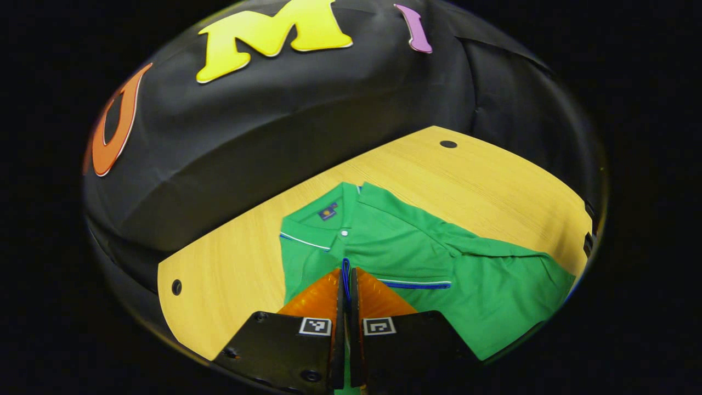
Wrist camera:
camera-to-green shirt at 417,258 distance: 199mm
distant one of point 420,266, point 207,208: Point 207,208
